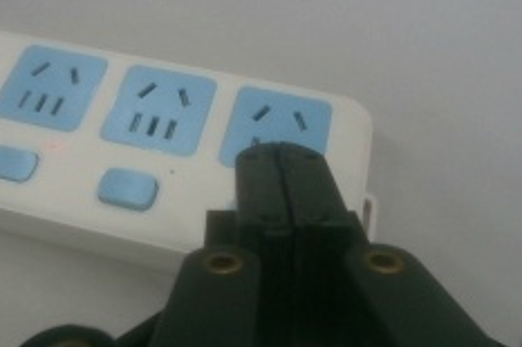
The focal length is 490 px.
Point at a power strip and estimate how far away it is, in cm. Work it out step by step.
Position in the image: (66, 144)
Edge pixels: (105, 253), (142, 59)
Size in pixels = √((142 − 105)² + (253 − 59)²) = 197 px
True size ≈ 7.1 cm
Distance from the camera = focal length × true size / size in pixels = 490 × 7.1 / 197 = 17.7 cm
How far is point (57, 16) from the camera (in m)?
0.23
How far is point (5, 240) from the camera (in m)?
0.18
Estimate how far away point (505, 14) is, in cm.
23.7
